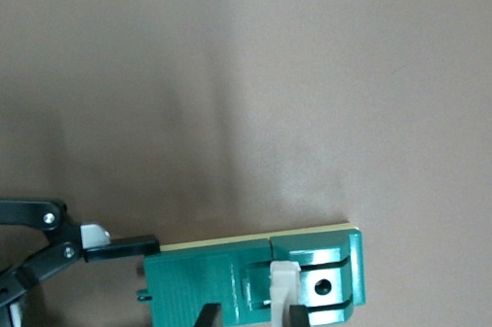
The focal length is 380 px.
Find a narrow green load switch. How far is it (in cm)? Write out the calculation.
Pixel: (192, 274)
Opposite edges: (138, 295), (363, 270)
Size in the image = sqrt((363 - 138)^2 + (295 - 270)^2) = 226 px
Real size ≈ 12.4 cm
Depth = focal length * real size / size in the image = 380 * 12.4 / 226 = 20.8 cm
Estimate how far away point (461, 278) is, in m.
0.250
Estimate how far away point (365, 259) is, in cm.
24.1
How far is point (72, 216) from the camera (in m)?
0.219
